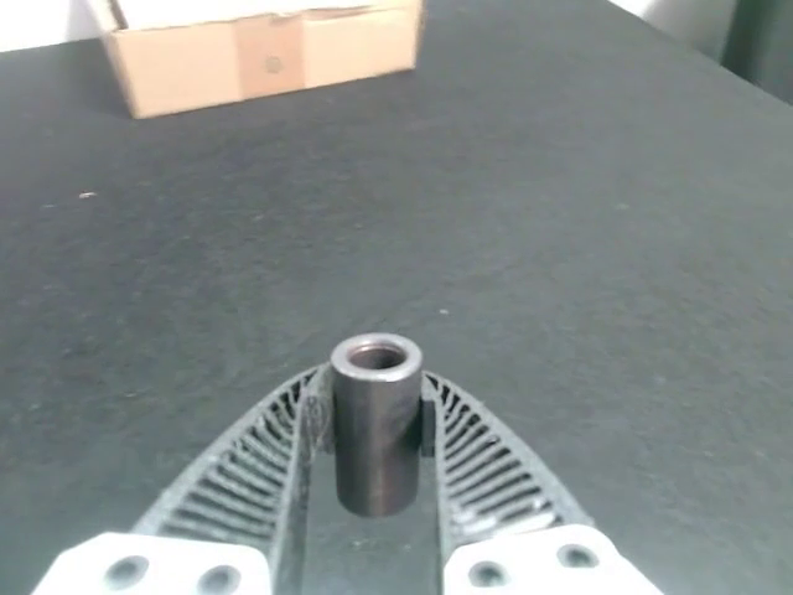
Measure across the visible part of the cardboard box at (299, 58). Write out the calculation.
Physical span ≈ 19.3 cm
Edges: (109, 58), (416, 58)
Span in the image = 416 - 109 = 307 px
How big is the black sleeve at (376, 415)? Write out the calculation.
Physical span ≈ 4.1 cm
Edges: (376, 334), (376, 516)
Span in the image = 516 - 334 = 182 px
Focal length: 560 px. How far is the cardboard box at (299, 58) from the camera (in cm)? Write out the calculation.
Distance = focal length * physical span / span in the image = 560 * 19.3 / 307 = 35.2 cm
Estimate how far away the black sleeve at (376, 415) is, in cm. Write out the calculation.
Distance = focal length * physical span / span in the image = 560 * 4.1 / 182 = 12.6 cm
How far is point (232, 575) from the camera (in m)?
0.073
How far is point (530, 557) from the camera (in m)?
0.076
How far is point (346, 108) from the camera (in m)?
0.358
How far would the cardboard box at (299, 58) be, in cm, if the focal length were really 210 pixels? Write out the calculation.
Distance = focal length * physical span / span in the image = 210 * 19.3 / 307 = 13.2 cm
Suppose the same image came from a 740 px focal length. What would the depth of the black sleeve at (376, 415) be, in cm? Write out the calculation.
Distance = focal length * physical span / span in the image = 740 * 4.1 / 182 = 16.7 cm
